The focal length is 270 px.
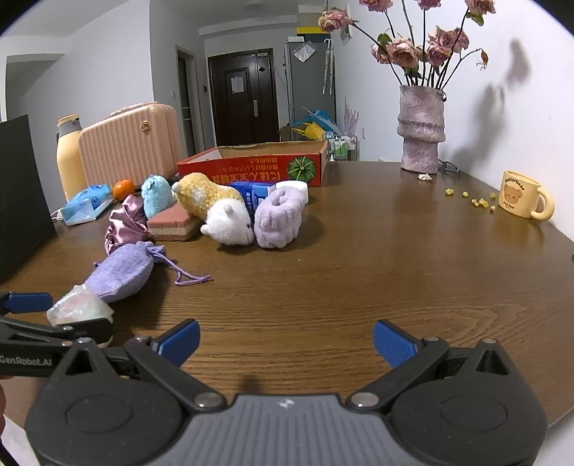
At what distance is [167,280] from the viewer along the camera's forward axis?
0.284 meters

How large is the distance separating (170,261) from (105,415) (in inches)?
10.70

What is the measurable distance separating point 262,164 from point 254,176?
3.4 centimetres

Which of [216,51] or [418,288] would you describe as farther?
[216,51]

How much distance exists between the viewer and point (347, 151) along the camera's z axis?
79.21 inches

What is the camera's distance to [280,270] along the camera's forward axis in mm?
288

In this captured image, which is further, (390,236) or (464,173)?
(464,173)

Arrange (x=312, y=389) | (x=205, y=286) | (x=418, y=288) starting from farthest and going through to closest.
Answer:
(x=205, y=286) → (x=418, y=288) → (x=312, y=389)

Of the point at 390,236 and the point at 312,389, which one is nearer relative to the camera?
the point at 312,389

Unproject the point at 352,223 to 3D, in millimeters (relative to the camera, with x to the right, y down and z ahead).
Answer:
(93, -51, 378)

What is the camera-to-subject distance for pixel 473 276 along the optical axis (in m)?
0.250

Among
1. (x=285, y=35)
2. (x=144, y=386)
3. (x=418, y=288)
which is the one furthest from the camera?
(x=285, y=35)

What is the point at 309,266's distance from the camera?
292 millimetres

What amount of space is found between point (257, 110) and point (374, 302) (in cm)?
498.6

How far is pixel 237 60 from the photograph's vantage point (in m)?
3.785

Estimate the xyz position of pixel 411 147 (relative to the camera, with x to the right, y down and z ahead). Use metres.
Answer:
(0.334, -0.301, 0.620)

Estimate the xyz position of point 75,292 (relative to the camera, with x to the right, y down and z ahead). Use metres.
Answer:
(-0.178, 0.028, 0.170)

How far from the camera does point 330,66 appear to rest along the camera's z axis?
2494 mm

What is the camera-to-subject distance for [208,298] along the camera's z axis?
25.5 cm

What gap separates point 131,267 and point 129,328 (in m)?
0.061

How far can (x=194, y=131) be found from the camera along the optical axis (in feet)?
12.254

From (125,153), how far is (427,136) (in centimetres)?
81.2

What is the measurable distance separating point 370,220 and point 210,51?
5.161 meters
